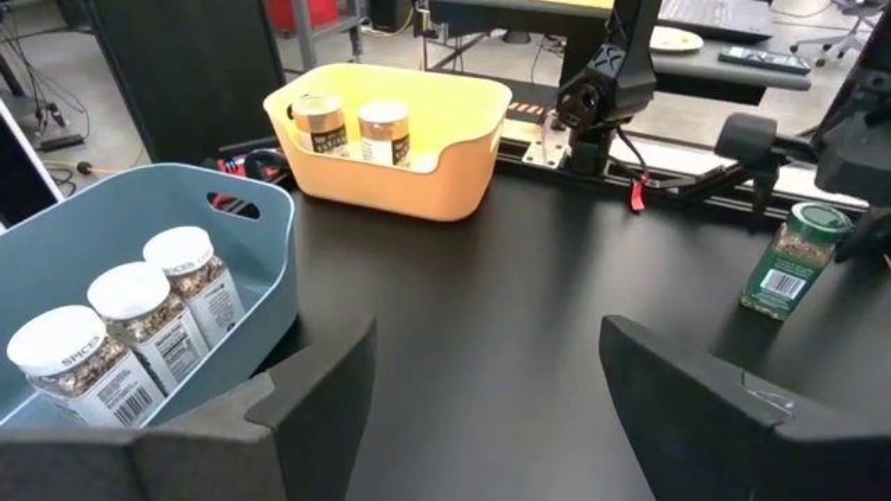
Input: how to center the jaws on the white-lidded spice jar seen at (78, 363)? left or right, up or down, how much
Output: 0.240m left and 0.102m down, roughly.
Input: In a straight line, how far is the green-lidded jar seen at (797, 258) from the fingertips?
Output: 0.408m from the fingertips.
Input: How far must the end effector move forward until its tips are level with the green lid seen at (817, 221)?
Output: Around 0.269m to go.
Input: Estimate the left/right move needed to align the gripper with the green lid seen at (817, 221).
Output: My estimate is 0.301m right.
Input: How far does the arm still need to advance before the fingertips are even with the white-lidded spice jar seen at (78, 363)?
Output: About 0.138m.
